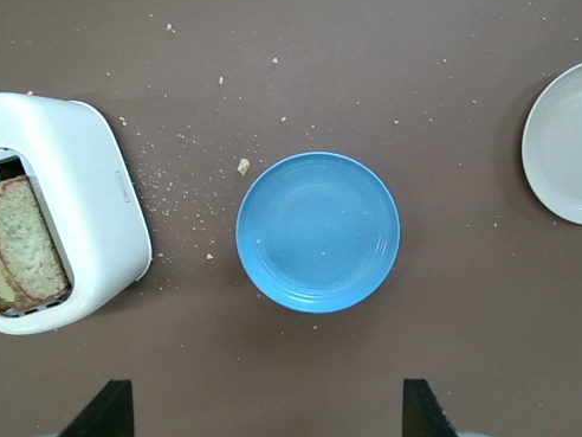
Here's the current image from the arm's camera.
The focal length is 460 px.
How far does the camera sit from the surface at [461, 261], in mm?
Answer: 582mm
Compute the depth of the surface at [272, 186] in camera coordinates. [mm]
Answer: 556mm
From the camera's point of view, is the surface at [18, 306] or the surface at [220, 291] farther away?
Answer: the surface at [220, 291]
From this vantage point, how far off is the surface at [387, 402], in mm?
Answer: 614mm
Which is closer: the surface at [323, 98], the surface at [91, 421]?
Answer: the surface at [91, 421]
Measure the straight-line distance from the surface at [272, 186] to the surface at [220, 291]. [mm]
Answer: 153mm
